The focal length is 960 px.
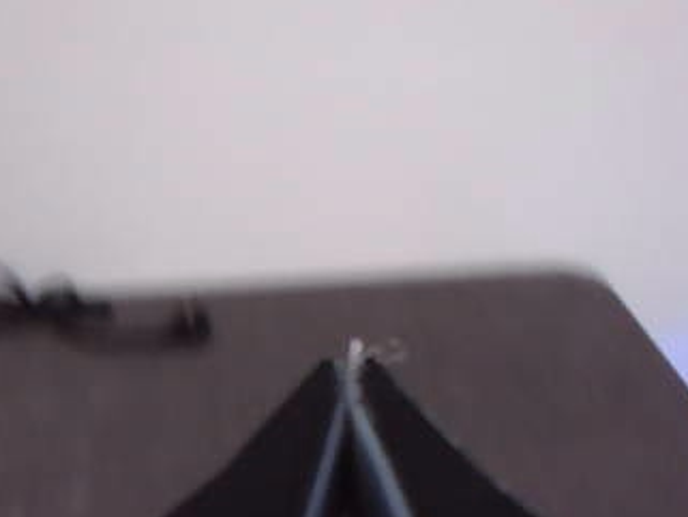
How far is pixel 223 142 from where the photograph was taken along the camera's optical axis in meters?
0.962

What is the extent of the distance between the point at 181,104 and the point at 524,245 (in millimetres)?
399

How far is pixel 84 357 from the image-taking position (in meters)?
0.918

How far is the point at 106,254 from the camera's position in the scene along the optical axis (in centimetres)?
99.8

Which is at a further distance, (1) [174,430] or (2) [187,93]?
(2) [187,93]

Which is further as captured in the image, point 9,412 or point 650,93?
point 650,93

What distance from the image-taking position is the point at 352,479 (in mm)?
115

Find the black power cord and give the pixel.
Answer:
(69, 307)

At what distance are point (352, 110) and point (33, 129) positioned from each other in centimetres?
31.1

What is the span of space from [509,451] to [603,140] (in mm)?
377

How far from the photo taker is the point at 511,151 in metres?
1.002

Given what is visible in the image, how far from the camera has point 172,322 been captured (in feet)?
3.190

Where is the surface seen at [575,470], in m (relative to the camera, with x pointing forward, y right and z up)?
(0.773, 0.182, -0.166)

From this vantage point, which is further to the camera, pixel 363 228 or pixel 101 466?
pixel 363 228

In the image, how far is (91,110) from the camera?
0.927 m

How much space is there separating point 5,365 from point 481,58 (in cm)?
54.0

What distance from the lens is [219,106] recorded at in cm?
94.4

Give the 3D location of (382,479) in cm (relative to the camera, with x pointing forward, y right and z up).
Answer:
(9.8, 0.4, -2.2)
